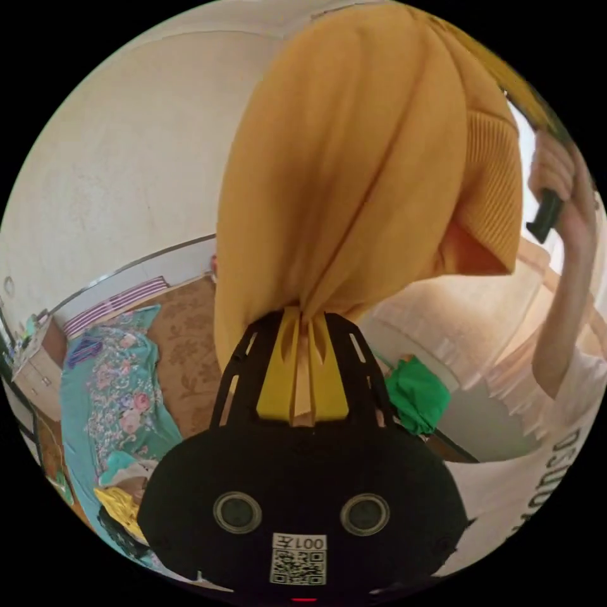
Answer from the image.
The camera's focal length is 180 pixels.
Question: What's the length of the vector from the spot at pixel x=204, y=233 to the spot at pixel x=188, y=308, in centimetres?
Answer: About 77.8 centimetres

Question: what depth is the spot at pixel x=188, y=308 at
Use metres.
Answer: About 1.421 metres

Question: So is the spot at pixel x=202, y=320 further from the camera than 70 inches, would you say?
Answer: No

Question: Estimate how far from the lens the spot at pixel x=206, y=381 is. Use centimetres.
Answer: About 94.9 centimetres

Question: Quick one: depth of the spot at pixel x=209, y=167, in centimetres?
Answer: About 115.6 centimetres

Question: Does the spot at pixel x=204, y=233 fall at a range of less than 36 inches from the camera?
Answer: No

